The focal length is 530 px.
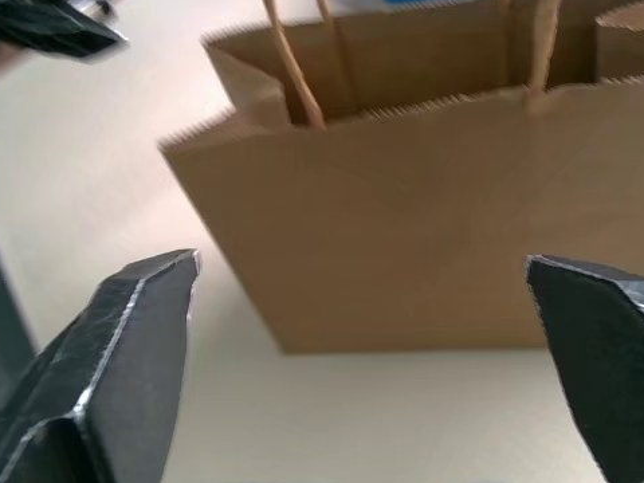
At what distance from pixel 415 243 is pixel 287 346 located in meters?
0.103

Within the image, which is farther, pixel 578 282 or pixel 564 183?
pixel 564 183

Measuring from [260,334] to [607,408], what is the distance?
0.758ft

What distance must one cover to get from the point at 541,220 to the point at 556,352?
114mm

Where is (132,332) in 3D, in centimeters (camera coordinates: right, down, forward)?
(-2.5, 1.2, 7.0)

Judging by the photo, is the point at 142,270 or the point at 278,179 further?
the point at 278,179

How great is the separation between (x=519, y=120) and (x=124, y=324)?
0.480 ft

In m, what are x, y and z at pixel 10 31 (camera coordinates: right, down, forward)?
(-0.143, -0.096, 0.234)

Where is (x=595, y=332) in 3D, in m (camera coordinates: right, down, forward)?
(0.042, 0.014, 0.081)

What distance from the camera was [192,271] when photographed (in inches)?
4.01

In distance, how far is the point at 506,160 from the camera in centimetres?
18.3

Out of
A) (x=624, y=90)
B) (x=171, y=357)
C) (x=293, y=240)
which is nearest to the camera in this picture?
(x=171, y=357)

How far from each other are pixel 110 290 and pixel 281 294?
0.181 m

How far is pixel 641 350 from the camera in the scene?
0.070 m

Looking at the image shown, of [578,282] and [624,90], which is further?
[624,90]

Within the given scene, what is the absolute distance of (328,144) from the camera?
0.192 m

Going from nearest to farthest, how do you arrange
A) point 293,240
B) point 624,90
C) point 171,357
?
point 171,357 < point 624,90 < point 293,240

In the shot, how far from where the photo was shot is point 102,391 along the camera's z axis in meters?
0.062

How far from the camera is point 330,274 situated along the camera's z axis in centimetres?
24.0

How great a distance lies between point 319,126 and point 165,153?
0.205ft

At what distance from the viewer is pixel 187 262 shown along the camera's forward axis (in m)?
0.099

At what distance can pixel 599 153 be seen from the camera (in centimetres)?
17.5

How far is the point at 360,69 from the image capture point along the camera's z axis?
249mm
